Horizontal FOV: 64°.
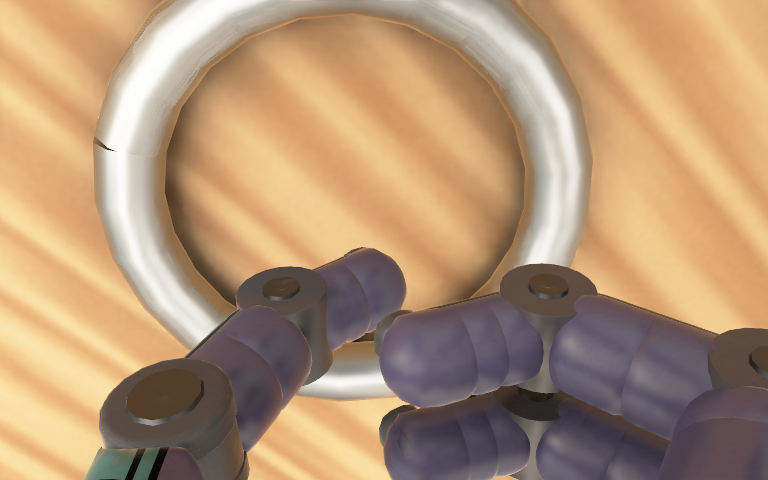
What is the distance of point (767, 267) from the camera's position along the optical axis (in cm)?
15.0

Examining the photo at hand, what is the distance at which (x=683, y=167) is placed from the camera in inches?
5.41

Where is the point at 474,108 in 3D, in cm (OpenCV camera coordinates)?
(1.9, -2.7, 13.0)

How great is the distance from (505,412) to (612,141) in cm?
8.1

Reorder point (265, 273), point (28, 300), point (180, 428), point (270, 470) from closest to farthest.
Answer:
point (180, 428), point (265, 273), point (28, 300), point (270, 470)

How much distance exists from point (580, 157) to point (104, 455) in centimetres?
9.8

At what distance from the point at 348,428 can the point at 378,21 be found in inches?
4.17

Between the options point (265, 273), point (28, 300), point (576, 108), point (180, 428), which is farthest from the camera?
point (28, 300)

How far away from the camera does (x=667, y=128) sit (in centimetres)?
13.3

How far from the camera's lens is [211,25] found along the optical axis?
0.354 feet

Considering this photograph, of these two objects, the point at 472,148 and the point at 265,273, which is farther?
the point at 472,148

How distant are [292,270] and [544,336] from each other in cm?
3.7

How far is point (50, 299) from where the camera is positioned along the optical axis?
0.148 m

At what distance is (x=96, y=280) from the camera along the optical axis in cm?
14.6

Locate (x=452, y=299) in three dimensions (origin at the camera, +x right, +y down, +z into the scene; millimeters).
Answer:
(17, 14, 151)

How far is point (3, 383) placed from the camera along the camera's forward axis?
0.158 m

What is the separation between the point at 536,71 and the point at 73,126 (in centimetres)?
9.4

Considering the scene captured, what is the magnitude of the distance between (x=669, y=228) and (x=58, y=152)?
137 mm

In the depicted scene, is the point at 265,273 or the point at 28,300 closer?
the point at 265,273

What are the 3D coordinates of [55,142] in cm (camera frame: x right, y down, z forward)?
(-6.9, -2.0, 13.0)

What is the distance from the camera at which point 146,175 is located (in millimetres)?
122

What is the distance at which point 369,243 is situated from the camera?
143 millimetres
